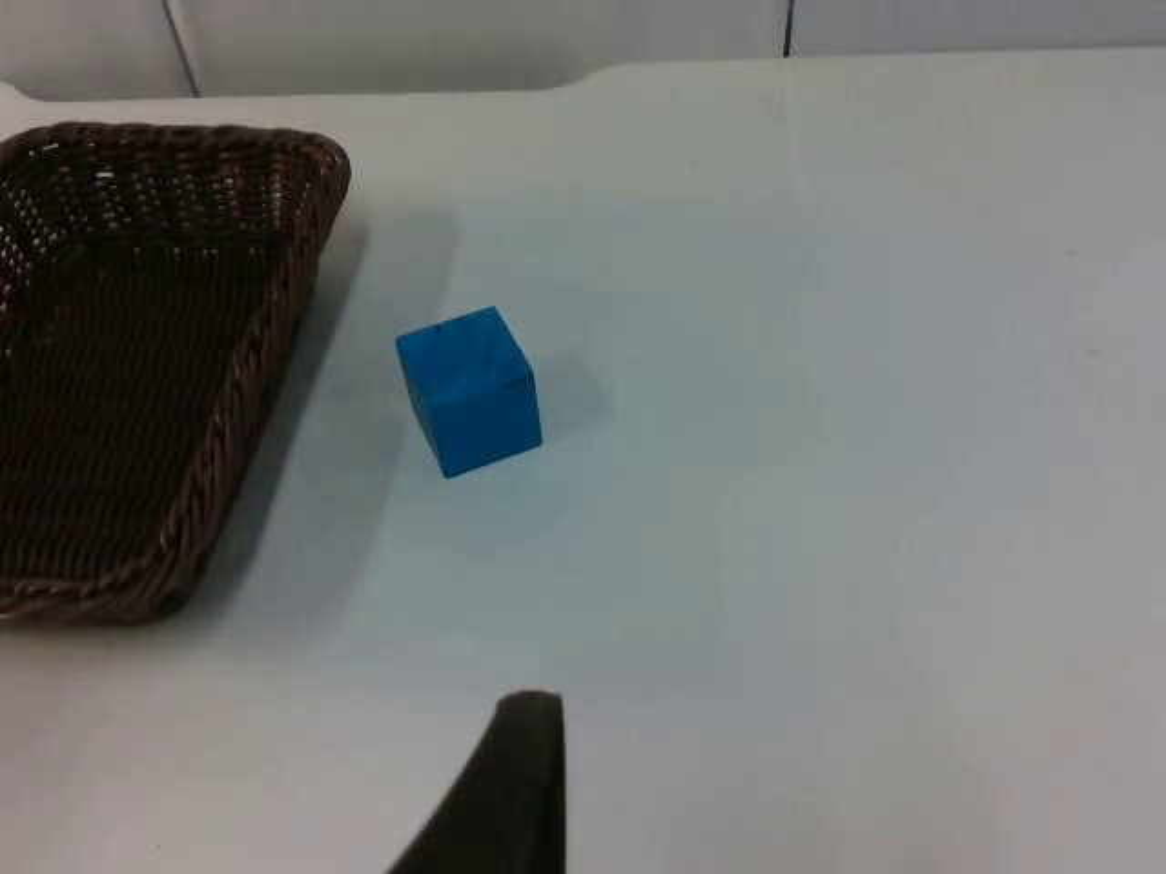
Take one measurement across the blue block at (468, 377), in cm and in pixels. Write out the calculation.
Physical size ≈ 6.7 cm
Opposite edges: (448, 320), (498, 459)
Size in the image = √((498 - 448)² + (459 - 320)²) = 148 px
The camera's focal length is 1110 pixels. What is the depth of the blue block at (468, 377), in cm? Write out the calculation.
Distance = focal length · physical size / size in the image = 1110 · 6.7 / 148 = 50.2 cm
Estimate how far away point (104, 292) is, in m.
0.589
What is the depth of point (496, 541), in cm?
48.4
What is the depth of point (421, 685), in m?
0.440
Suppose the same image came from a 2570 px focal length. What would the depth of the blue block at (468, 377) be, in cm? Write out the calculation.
Distance = focal length · physical size / size in the image = 2570 · 6.7 / 148 = 116.3 cm
